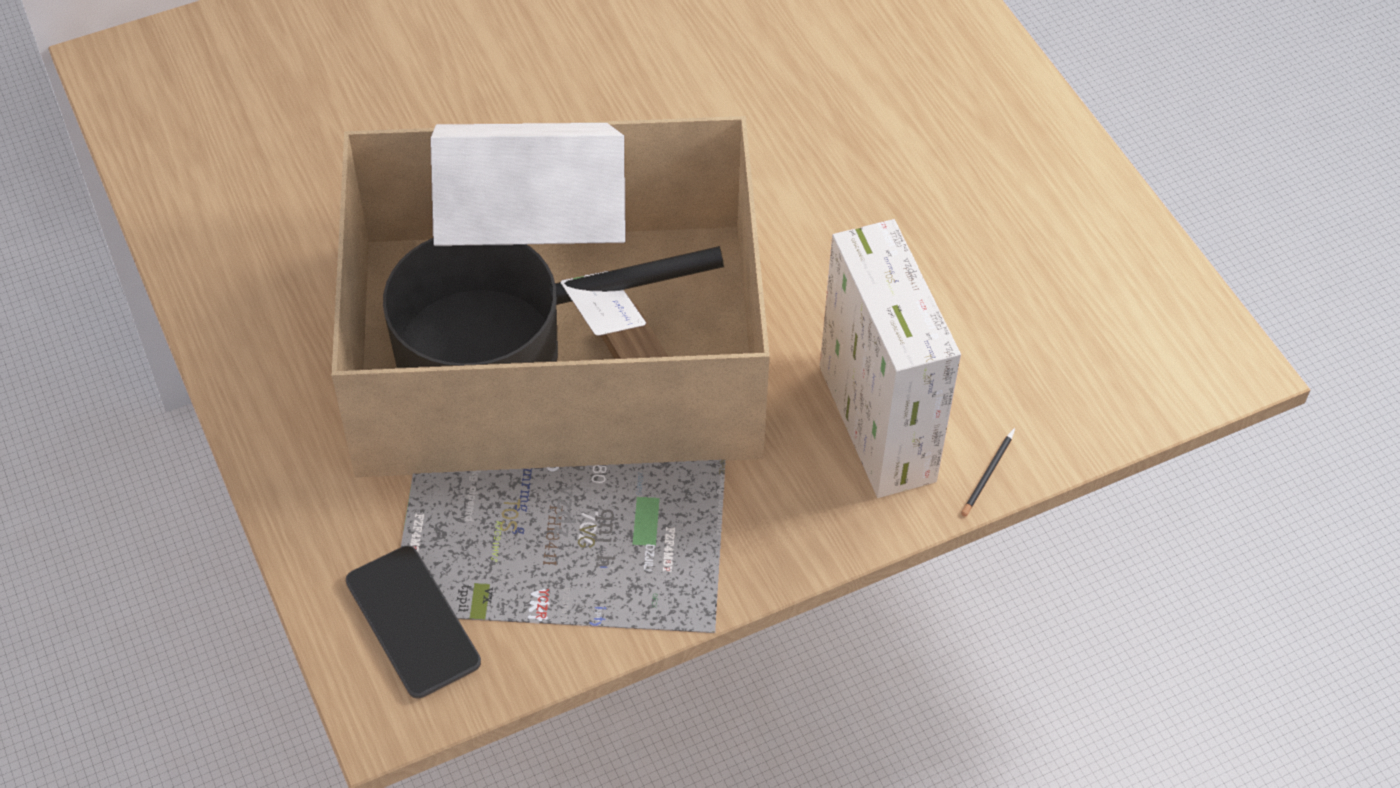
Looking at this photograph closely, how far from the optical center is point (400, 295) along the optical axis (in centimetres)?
207.9

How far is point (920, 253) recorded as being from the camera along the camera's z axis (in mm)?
2193

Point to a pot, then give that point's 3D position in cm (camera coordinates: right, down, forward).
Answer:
[497, 301], at (-21.0, -9.6, 214.1)

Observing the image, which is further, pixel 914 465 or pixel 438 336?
pixel 438 336

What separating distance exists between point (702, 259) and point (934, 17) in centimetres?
55.1

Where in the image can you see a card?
[605,309]

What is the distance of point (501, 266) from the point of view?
211.4cm

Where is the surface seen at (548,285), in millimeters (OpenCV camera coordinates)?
(-151, -108, 2066)

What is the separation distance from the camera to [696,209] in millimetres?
2180

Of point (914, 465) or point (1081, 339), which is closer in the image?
point (914, 465)

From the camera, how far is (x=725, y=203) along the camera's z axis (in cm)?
217.5

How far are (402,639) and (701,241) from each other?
1.827 feet

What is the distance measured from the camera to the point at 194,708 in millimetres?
2672

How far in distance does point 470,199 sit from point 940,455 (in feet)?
1.686

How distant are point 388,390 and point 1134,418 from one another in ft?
2.432

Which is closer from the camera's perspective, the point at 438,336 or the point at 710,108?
the point at 438,336

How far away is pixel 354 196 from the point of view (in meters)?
2.082

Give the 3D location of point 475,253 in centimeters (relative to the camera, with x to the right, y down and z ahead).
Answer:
(-22.8, -14.3, 210.3)

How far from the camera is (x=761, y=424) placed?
199.0cm
